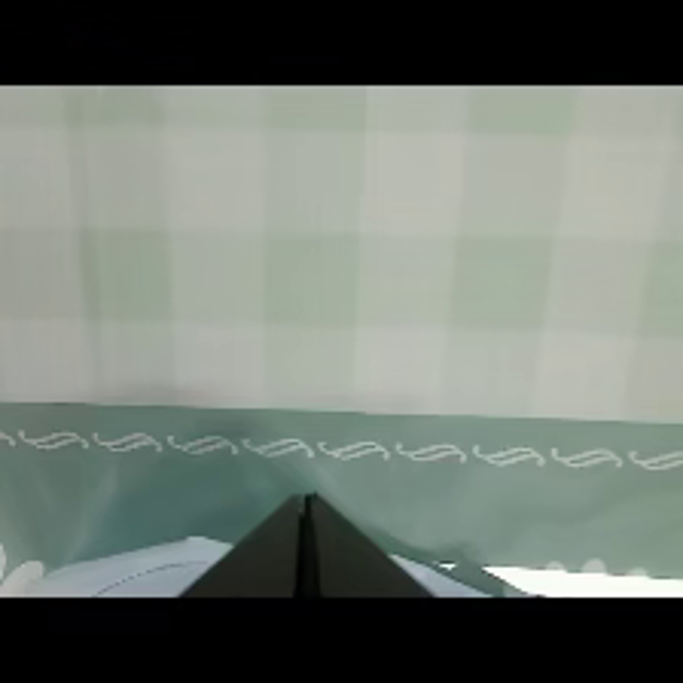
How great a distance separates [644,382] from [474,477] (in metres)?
0.09

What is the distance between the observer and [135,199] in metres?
0.30

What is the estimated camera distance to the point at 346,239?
0.981 feet

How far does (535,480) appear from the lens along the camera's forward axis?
0.34 meters

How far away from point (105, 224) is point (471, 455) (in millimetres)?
197

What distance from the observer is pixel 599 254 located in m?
0.30

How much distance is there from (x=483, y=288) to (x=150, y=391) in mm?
158

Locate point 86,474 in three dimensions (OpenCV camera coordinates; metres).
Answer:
(-0.103, 0.047, 0.343)

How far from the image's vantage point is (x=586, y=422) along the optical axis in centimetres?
32.3

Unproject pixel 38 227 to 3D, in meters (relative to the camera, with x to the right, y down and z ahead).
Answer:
(-0.111, -0.066, 0.302)

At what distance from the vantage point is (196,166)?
290mm

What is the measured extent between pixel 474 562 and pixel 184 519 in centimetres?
14.7

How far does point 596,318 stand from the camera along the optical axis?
306 mm

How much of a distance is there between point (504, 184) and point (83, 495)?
243mm

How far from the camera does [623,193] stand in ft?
0.94

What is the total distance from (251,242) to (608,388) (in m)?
0.17

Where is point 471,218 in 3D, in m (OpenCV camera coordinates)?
(0.073, -0.068, 0.294)

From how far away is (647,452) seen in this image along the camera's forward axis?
1.064 ft
